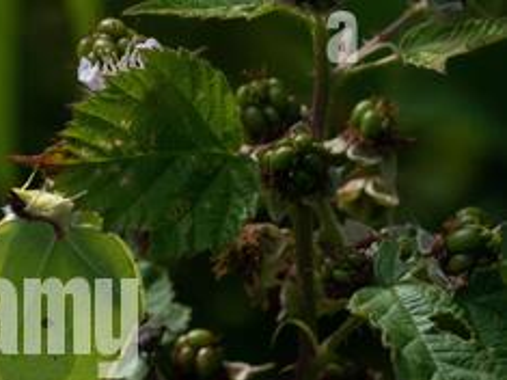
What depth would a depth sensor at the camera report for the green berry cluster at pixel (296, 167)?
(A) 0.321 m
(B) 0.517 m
B
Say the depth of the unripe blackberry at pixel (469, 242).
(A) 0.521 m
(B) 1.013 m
A
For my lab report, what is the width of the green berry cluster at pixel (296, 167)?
0.011 m
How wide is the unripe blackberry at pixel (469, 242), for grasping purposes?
0.011 m
